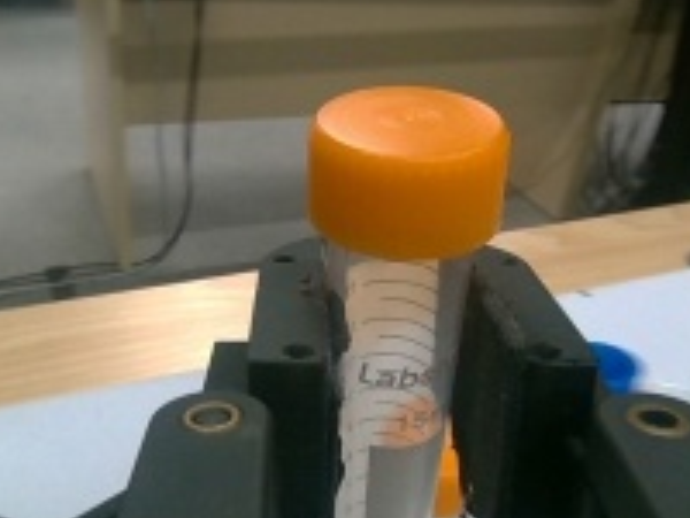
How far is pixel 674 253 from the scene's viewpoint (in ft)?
1.741

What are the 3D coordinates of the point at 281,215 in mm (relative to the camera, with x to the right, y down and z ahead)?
(-165, -109, 1919)

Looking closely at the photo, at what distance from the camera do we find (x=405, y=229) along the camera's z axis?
0.274ft

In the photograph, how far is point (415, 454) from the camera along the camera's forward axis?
99 mm

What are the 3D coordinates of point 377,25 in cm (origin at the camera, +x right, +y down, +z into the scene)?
(6.7, -49.0, 161.0)

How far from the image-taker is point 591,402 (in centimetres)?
8.0

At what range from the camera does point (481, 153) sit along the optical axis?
8.3cm

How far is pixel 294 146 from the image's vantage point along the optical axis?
7.589ft

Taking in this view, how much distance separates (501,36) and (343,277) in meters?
1.769

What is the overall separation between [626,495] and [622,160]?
6.631 feet

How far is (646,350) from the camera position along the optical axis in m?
0.391

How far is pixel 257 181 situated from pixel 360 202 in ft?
6.636

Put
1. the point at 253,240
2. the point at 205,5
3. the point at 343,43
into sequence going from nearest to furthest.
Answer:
the point at 205,5, the point at 343,43, the point at 253,240

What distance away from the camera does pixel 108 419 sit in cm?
30.4

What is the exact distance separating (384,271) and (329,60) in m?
1.579

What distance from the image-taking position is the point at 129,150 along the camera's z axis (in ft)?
5.255

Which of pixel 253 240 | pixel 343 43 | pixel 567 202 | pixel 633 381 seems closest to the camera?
pixel 633 381

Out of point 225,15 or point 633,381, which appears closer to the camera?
point 633,381

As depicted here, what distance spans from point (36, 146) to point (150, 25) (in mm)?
958

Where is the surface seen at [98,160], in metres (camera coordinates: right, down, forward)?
(-0.604, -0.240, 1.819)

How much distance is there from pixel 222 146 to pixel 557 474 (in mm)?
2244

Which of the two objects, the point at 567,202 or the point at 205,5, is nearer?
the point at 205,5

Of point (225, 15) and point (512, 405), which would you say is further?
point (225, 15)
